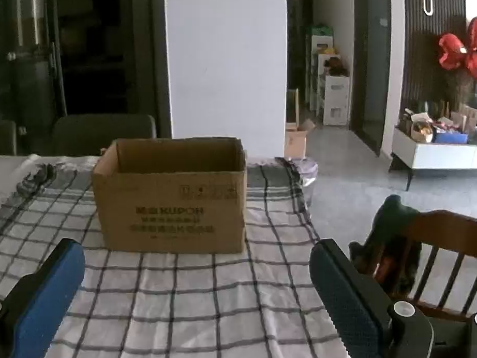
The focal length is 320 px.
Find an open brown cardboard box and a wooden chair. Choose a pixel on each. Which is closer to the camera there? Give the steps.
Open brown cardboard box: at (170, 196), depth ≈ 46.5 cm
Wooden chair: at (461, 266), depth ≈ 40.4 cm
Compare the depths: 40.4 < 46.5
Answer: wooden chair
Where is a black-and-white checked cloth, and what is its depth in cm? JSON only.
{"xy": [192, 332], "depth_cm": 35.8}
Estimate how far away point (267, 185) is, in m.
0.731
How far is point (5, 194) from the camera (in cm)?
71.5
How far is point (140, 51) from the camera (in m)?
1.727
